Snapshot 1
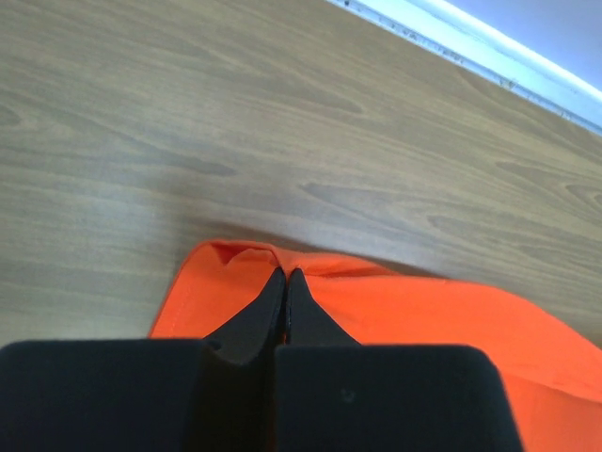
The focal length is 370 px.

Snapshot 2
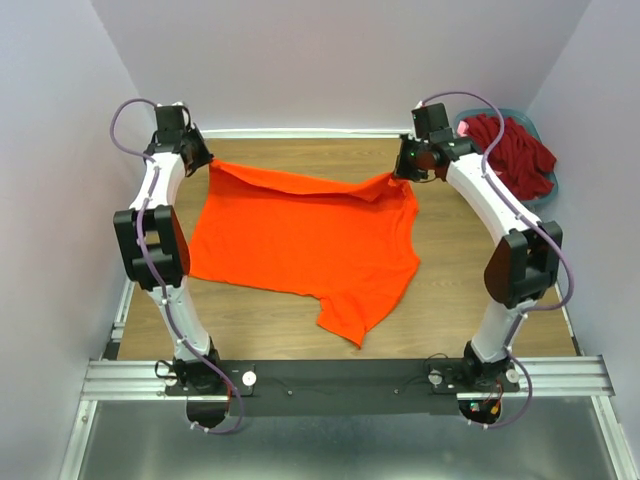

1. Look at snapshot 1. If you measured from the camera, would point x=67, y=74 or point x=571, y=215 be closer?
Point x=67, y=74
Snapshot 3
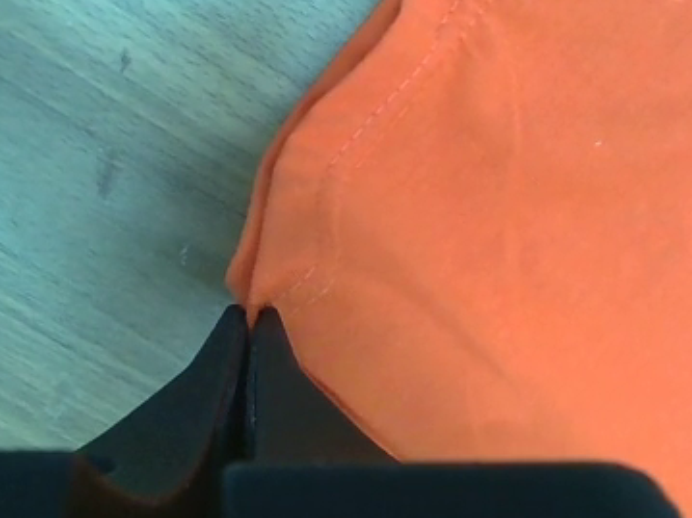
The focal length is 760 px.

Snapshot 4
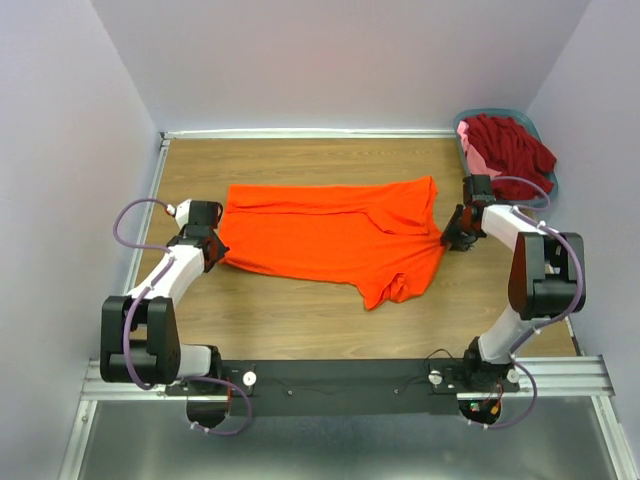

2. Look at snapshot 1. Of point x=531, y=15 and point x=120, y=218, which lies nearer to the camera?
Point x=120, y=218
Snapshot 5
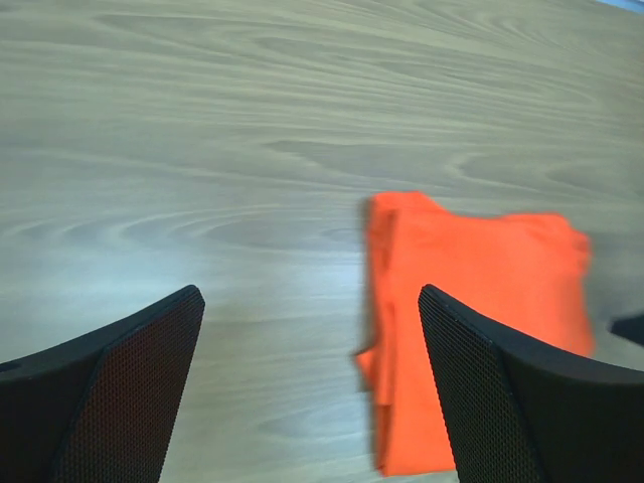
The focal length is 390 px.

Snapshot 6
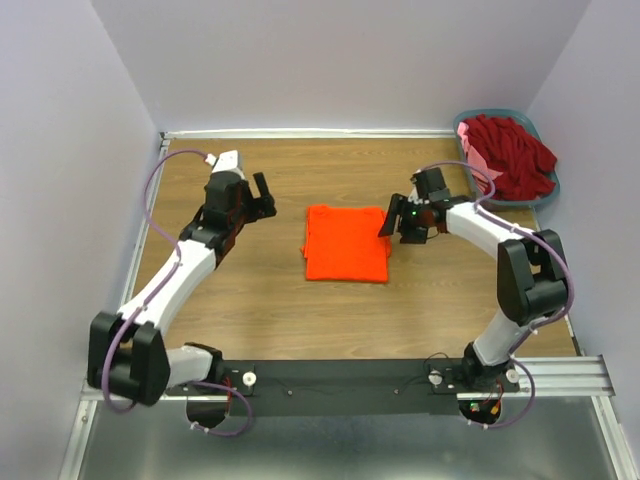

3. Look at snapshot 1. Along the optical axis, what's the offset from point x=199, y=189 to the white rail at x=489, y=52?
~3.3 inches
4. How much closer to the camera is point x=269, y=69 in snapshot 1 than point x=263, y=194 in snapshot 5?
1.9 inches
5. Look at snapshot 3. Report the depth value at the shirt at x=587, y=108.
~7.3 inches
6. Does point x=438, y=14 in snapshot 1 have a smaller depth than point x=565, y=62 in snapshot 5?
Yes
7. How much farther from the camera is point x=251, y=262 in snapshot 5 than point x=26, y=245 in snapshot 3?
5.3 inches
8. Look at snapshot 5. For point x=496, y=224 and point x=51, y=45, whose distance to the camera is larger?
Point x=496, y=224
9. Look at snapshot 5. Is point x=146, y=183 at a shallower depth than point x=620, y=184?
Yes
